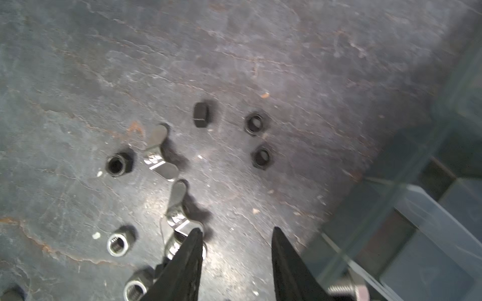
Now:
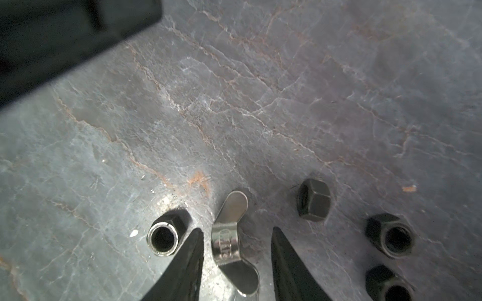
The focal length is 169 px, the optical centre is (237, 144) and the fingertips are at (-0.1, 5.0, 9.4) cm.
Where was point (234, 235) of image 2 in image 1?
[157, 149]
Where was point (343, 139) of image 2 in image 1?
[218, 76]
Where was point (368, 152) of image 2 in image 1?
[235, 80]
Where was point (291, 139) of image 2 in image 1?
[187, 85]
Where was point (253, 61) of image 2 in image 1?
[153, 42]
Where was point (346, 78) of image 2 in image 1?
[212, 38]
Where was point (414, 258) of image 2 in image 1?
[276, 136]
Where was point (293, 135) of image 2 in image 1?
[188, 82]
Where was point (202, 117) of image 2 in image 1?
[128, 86]
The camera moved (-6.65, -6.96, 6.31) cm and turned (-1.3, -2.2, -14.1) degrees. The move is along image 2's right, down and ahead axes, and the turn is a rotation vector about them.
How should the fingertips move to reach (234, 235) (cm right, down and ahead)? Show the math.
In image 1: (157, 149)
Lens distortion: small
With the camera's turn undone = (157, 149) rotated by (1.3, 2.2, 14.1) degrees = (166, 127)
Shift in y = 127 − 235 = -108 px
Pixels from centre = 127 − 144 = -17 px
Depth = (focal length × move down − pixels from centre × move ahead) / shift = (169 × (-6.96) − (-17) × 6.31) / (-108) = (-1176.24 − (-107.27)) / (-108) = -1068.97 / (-108) = 9.9 cm
Right of the camera ≈ -0.2 cm
Down from the camera ≈ 5.0 cm
Offset = (right, down, depth) − fingertips = (-0.2, 5.0, 9.9) − (-0.1, 5.0, 9.4) = (-0.1, 0.0, 0.5) cm
Would the fingertips close on that exact spot? yes
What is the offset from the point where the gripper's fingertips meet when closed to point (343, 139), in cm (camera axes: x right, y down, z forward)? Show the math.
In image 1: (218, 76)
Lens distortion: small
With the camera's turn undone = (218, 76) rotated by (1.3, 2.2, 14.1) degrees = (242, 70)
Shift in x = 242 − 343 = -101 px
Pixels from centre = 242 − 237 = 5 px
Depth = (focal length × move right − pixels from centre × move ahead) / shift = (169 × (-6.65) − 5 × 6.31) / (-101) = (-1123.85 − 31.55) / (-101) = -1155.4 / (-101) = 11.4 cm
Right of the camera = (x − centre x) × depth / focal length = (343 − 237) × 11.4 / 169 = 7.2 cm
Down from the camera = (y − centre y) × depth / focal length = (139 − 144) × 11.4 / 169 = -0.3 cm
Offset = (right, down, depth) − fingertips = (7.2, -0.3, 11.4) − (-0.1, 5.0, 9.4) = (7.3, -5.3, 2.0) cm
Would the fingertips close on that exact spot? no
